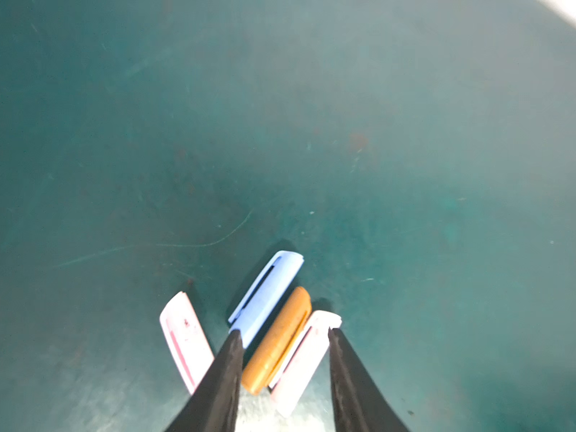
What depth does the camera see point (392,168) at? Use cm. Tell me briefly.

Somewhere near 20.1 cm.

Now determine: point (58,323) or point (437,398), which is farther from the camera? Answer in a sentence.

The more distant is point (437,398).

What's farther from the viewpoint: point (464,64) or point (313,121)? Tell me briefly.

Probably point (464,64).

